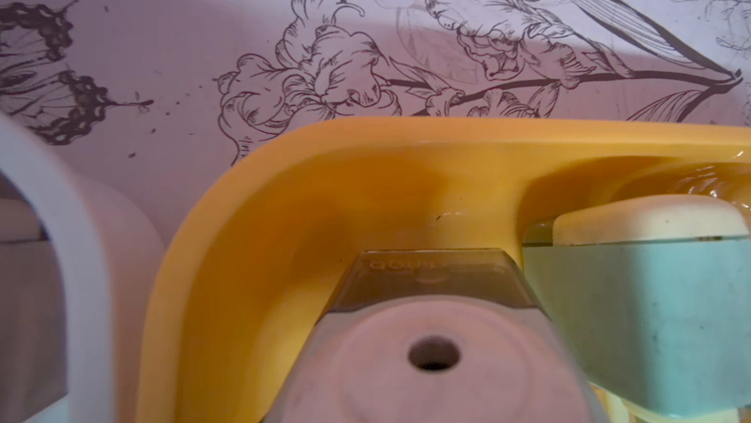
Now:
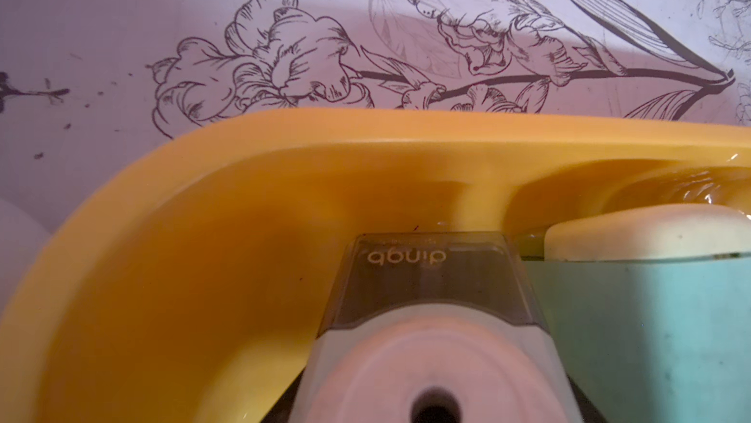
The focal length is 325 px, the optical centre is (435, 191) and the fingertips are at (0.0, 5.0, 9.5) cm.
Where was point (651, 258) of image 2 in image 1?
[642, 239]
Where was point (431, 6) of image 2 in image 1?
[451, 19]
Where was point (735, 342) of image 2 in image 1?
[716, 311]
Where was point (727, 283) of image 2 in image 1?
[709, 261]
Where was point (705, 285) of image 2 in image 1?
[689, 262]
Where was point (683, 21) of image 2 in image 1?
[690, 24]
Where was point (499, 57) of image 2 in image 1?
[513, 63]
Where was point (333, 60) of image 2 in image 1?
[366, 70]
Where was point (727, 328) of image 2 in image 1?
[708, 299]
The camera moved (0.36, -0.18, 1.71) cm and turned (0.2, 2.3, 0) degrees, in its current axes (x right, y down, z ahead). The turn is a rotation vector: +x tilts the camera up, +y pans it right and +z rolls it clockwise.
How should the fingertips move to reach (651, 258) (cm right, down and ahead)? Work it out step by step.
Same point in image 1: (642, 239)
Lens distortion: small
Without the rotation = (642, 239) rotated by (-0.2, -2.3, 0) degrees = (624, 239)
Parallax in x = 624 − 651 = -27 px
Pixels from centre = 624 − 435 = 189 px
Depth = (focal length × move right − pixels from centre × move ahead) / parallax = (325 × 0.36 − 189 × 1.71) / (-27) = (117 − 323.19) / (-27) = -206.19 / (-27) = 7.6 cm
Right of the camera = (x − centre x) × depth / focal length = (651 − 435) × 7.6 / 325 = 5.1 cm
Down from the camera = (y − centre y) × depth / focal length = (258 − 191) × 7.6 / 325 = 1.6 cm
From the fingertips = (right, down, depth) − fingertips = (5.1, 1.6, 7.6) − (0.0, 5.0, 9.5) = (5.1, -3.4, -1.9) cm
Is that point where the fingertips would close? no
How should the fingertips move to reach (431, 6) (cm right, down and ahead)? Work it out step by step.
Same point in image 1: (451, 19)
Lens distortion: small
Without the rotation = (451, 19) rotated by (-0.2, -2.3, 0) degrees = (438, 21)
Parallax in y = 21 − 6 = 15 px
Pixels from centre = 21 − 191 = -170 px
Depth = (focal length × move down − pixels from centre × move ahead) / parallax = (325 × (-0.18) − (-170) × 1.71) / 15 = (-58.5 − (-290.7)) / 15 = 232.2 / 15 = 15.5 cm
Right of the camera ≈ -0.2 cm
Down from the camera ≈ -8.2 cm
From the fingertips = (right, down, depth) − fingertips = (-0.2, -8.2, 15.5) − (0.0, 5.0, 9.5) = (-0.2, -13.2, 6.0) cm
Is that point where the fingertips would close? no
